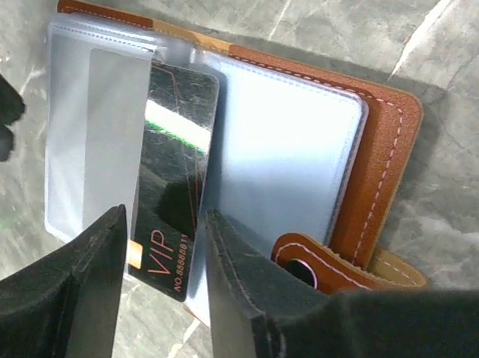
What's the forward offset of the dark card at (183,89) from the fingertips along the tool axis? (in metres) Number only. 0.024
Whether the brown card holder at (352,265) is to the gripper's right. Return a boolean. true
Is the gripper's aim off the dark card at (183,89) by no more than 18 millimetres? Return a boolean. false
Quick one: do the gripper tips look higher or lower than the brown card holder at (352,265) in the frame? higher
